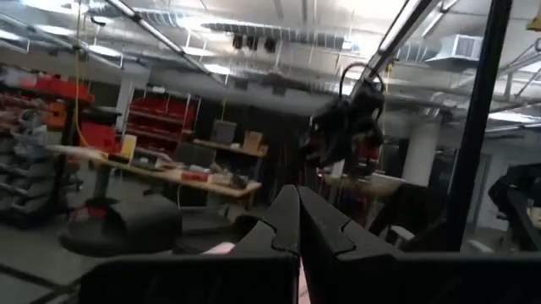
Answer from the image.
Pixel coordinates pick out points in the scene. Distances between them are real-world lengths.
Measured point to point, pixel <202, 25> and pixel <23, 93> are 6.9 ft apart.
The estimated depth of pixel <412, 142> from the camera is 13.8 ft.
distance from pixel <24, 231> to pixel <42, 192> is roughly 1.3 ft
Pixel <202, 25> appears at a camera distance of 11.8 ft.
